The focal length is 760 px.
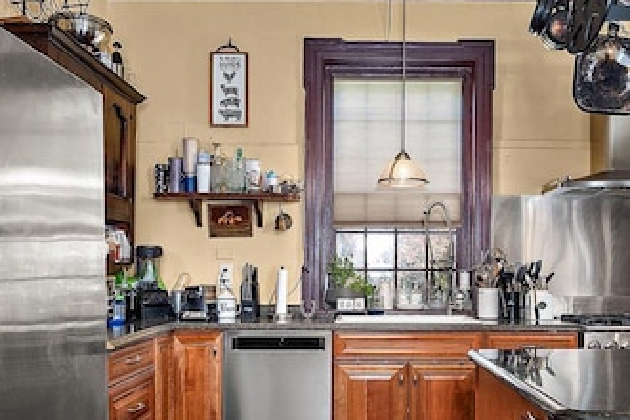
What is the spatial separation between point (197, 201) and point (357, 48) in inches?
52.6

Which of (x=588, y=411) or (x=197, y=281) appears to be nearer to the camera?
(x=588, y=411)

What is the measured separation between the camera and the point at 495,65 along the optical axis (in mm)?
4669

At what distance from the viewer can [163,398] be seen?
3.85 m

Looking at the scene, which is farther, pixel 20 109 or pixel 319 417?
pixel 319 417

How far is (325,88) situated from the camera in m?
4.76

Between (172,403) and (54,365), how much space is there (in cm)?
178

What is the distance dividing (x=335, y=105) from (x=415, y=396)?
190 centimetres

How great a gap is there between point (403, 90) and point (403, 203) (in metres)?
0.70

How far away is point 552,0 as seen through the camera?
92.0 inches

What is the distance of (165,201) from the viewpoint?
477 cm

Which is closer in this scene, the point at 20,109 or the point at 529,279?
the point at 20,109

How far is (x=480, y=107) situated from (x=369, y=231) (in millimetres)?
1026

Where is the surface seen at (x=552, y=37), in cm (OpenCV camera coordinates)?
(76, -55, 238)

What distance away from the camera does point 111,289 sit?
397 centimetres

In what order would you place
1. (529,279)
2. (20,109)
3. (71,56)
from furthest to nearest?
(529,279) > (71,56) > (20,109)

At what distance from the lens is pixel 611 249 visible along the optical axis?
4438 mm

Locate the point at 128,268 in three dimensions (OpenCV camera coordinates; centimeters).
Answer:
(-106, 35, 457)

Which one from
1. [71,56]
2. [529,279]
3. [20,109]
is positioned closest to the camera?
[20,109]

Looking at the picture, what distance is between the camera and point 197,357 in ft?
13.2

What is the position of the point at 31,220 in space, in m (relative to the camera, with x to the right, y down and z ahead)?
(-0.75, 0.04, 2.17)

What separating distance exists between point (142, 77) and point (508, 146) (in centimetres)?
227

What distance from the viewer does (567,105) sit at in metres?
4.63
